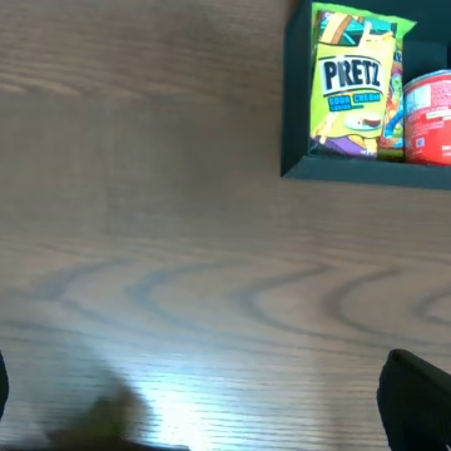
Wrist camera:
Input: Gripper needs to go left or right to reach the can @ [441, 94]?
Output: right
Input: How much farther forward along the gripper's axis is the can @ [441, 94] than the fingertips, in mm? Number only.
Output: 351
